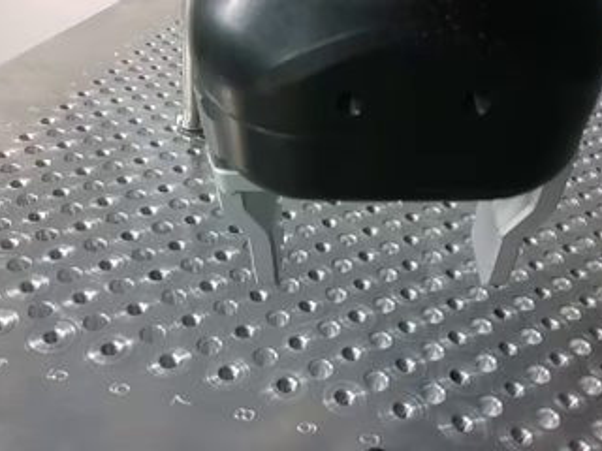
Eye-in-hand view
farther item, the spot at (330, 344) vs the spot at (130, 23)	The spot at (130, 23).
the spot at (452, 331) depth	22.2 cm.
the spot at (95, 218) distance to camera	25.4 cm.
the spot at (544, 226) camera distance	29.3 cm.
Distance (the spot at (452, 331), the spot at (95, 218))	15.8 cm.
